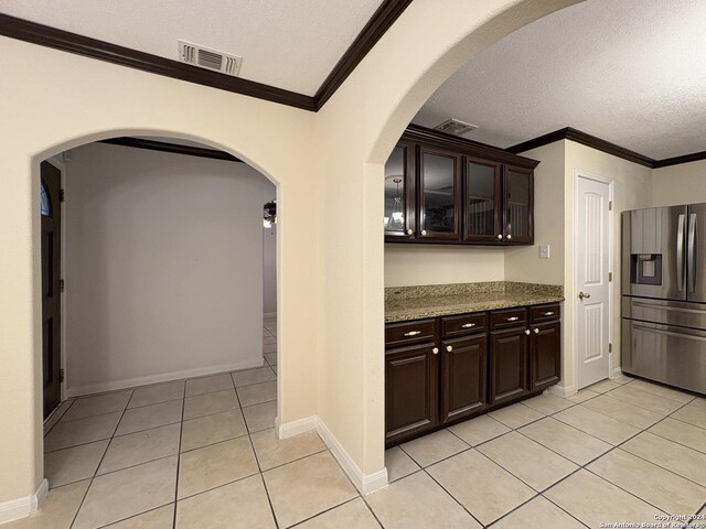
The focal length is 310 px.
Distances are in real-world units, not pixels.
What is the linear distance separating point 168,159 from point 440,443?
145 inches

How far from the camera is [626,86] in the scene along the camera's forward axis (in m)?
2.21

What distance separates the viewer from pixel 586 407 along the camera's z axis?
277cm

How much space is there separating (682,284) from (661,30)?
2557mm

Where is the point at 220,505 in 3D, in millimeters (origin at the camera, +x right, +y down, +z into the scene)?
(-712, 1292, 1660)

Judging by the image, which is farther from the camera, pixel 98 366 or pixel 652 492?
pixel 98 366

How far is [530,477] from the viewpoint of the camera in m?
1.87

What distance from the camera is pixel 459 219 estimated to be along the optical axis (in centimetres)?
274

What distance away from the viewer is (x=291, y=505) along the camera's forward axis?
1.66m

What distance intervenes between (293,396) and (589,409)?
2573 mm

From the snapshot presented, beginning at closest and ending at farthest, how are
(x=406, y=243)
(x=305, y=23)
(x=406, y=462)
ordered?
(x=305, y=23) < (x=406, y=462) < (x=406, y=243)

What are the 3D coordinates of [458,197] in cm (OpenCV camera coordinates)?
(93, -59, 272)

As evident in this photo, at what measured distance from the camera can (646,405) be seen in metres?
2.81

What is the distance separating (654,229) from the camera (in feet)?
10.6

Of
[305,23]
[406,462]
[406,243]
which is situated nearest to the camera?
[305,23]

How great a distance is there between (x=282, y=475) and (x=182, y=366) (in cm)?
209

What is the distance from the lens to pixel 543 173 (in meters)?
3.14

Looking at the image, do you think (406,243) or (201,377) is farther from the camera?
(201,377)

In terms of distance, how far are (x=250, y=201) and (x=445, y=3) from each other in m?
2.94

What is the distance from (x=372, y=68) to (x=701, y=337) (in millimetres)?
3880

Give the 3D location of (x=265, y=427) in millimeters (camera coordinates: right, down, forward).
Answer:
(-691, 1282, 2441)

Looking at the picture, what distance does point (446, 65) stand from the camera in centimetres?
130

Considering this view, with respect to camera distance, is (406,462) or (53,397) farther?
(53,397)
